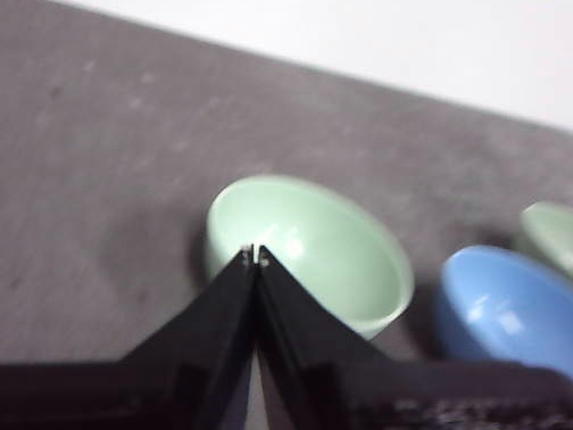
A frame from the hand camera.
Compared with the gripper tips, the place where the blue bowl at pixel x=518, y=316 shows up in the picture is lower.
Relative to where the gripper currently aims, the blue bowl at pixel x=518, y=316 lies 8 inches right and 8 inches down.
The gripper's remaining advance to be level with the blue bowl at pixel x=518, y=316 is 9 inches.
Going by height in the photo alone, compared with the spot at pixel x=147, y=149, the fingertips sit lower.
